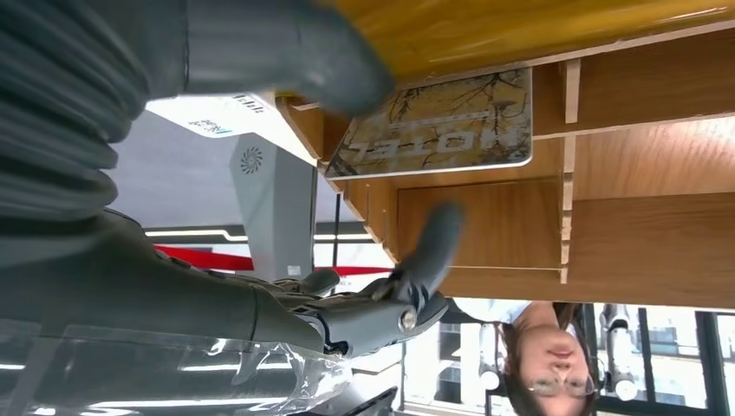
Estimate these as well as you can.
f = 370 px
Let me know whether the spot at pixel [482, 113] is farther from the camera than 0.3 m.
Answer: no
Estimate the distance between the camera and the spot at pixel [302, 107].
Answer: 0.151 m
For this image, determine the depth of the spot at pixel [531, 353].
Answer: 0.829 m
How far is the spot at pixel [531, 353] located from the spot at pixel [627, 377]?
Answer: 1.204 m
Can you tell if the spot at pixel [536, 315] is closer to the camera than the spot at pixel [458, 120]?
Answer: no
